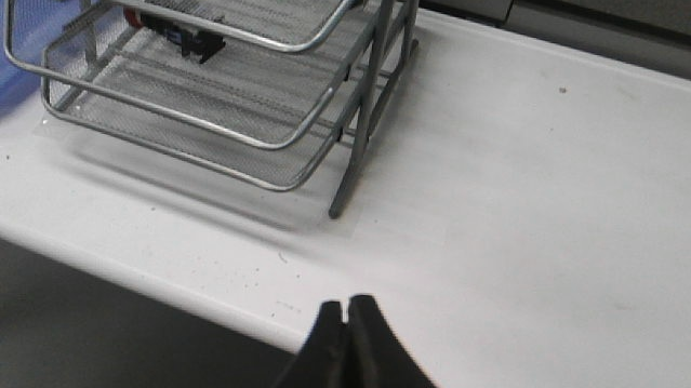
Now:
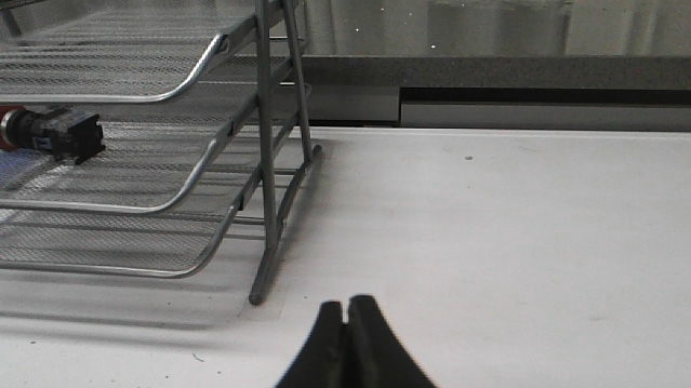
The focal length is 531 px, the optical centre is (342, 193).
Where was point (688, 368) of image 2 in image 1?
[679, 371]
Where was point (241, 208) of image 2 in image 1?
[339, 140]
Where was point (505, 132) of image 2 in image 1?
[610, 63]
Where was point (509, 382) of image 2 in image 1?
[527, 345]
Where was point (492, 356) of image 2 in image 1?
[520, 318]
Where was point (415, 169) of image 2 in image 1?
[505, 92]
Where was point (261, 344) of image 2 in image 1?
[333, 258]
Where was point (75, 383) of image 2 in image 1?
[187, 256]
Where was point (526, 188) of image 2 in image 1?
[607, 144]
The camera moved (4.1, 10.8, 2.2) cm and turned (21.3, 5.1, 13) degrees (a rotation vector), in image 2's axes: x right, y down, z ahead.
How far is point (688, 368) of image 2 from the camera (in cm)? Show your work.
Same point in image 1: (679, 371)
Lens distortion: small
With the camera's turn undone = (679, 371) rotated by (-21.3, -5.1, -13) degrees = (729, 517)
Disparity in y = 517 - 368 = 149 px
Pixels from centre = 517 - 193 = 324 px
Depth = (focal length * move down - pixels from centre * move ahead) / disparity = (531 * 10.8 - 324 * 2.2) / 149 = (5734.8 - 712.8) / 149 = 5022 / 149 = 33.7 cm
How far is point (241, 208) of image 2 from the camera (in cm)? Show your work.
Same point in image 1: (339, 140)
Lens distortion: small
With the camera's turn undone = (339, 140) rotated by (-21.3, -5.1, -13) degrees = (301, 348)
Disparity in y = 348 - 208 = 140 px
Pixels from centre = 348 - 193 = 155 px
Depth = (focal length * move down - pixels from centre * move ahead) / disparity = (531 * 10.8 - 155 * 2.2) / 140 = (5734.8 - 341) / 140 = 5393.8 / 140 = 38.5 cm
